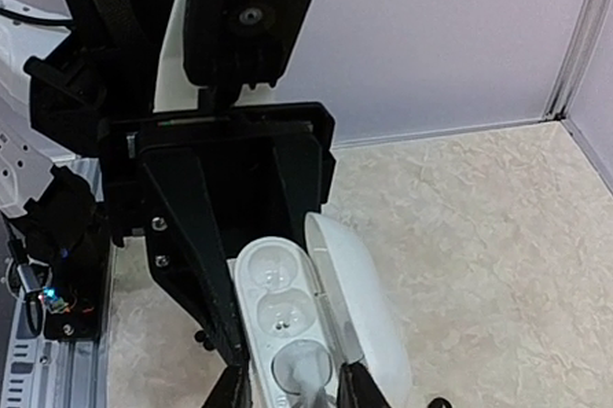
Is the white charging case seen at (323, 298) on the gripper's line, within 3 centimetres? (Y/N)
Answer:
Y.
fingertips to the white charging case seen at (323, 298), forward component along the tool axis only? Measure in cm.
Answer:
3.4 centimetres in the pointing direction.
